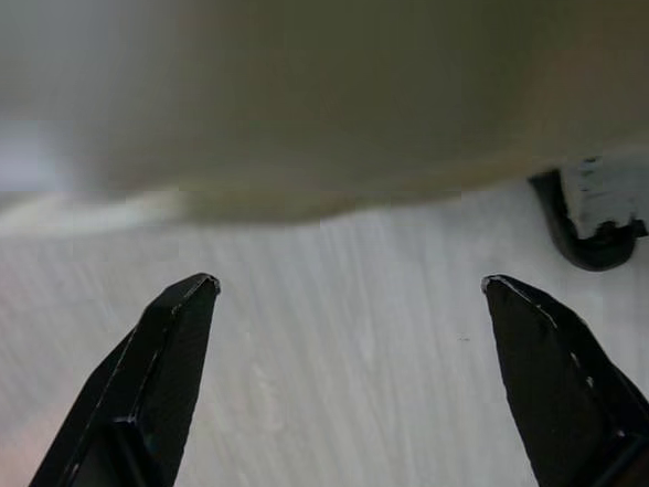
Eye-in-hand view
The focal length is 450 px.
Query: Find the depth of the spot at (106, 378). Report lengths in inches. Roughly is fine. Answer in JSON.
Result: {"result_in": 3}
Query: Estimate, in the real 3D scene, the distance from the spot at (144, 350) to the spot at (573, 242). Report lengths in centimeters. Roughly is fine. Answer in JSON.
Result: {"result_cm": 47}
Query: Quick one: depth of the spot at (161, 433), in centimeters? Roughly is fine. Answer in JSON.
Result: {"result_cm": 7}
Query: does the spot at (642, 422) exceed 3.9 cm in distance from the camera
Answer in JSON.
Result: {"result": true}
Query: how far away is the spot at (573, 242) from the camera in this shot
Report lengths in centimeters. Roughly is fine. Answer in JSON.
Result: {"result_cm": 45}
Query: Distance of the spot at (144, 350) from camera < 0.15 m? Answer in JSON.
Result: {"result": true}
